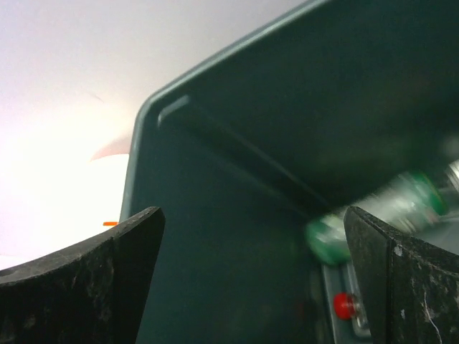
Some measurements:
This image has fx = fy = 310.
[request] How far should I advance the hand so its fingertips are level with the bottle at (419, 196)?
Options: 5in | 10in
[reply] 5in
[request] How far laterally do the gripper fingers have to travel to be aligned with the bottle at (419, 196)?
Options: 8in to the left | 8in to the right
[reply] 8in to the right
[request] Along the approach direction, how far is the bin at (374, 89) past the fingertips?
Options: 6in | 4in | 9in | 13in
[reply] 6in
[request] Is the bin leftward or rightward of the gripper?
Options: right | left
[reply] right
